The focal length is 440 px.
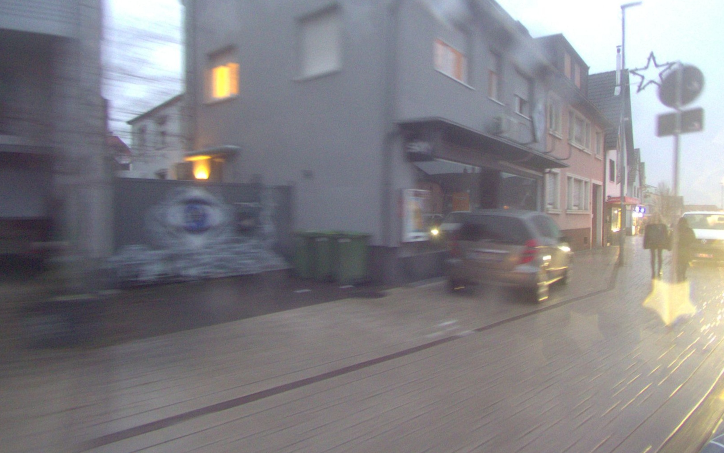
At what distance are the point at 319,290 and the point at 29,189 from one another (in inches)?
200

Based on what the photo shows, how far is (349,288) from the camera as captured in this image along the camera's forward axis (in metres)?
8.61

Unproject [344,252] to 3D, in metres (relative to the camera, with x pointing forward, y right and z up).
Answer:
(9.11, -0.36, -0.52)

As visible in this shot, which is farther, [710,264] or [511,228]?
[710,264]

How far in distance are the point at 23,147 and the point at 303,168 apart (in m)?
5.31

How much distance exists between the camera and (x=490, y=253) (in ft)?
25.4

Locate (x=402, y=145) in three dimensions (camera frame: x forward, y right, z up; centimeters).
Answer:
(898, 83, 159)

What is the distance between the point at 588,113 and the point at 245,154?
17.9 meters

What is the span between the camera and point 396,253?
9045mm

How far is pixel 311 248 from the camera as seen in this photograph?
988 cm

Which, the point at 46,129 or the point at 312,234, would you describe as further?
the point at 312,234

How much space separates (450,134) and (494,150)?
3.02m

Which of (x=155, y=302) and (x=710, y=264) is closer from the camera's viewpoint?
(x=155, y=302)

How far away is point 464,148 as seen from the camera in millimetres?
11205

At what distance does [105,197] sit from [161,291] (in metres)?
1.91

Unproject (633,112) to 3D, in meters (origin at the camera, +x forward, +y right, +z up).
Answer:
(29.95, 18.49, 7.52)

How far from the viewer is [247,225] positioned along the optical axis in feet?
32.6

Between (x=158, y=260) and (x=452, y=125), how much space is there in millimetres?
6369

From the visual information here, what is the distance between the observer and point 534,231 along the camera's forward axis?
7459 millimetres

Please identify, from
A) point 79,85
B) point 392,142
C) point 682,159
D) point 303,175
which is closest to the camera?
point 79,85

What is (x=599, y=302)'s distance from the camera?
7.65m

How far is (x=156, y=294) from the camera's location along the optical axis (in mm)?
8142

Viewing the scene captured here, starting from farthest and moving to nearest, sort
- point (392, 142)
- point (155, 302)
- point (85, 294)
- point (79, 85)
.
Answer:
point (392, 142) > point (155, 302) > point (85, 294) > point (79, 85)
